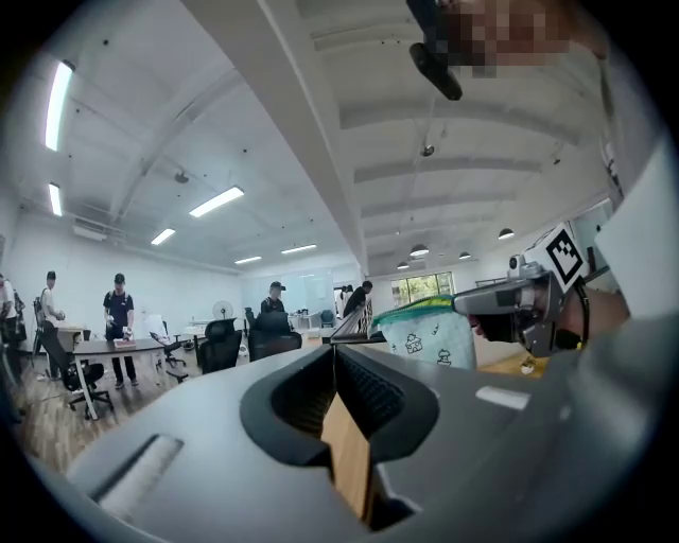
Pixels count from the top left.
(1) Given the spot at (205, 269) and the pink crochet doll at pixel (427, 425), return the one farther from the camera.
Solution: not in view
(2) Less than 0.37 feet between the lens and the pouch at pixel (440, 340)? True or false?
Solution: false
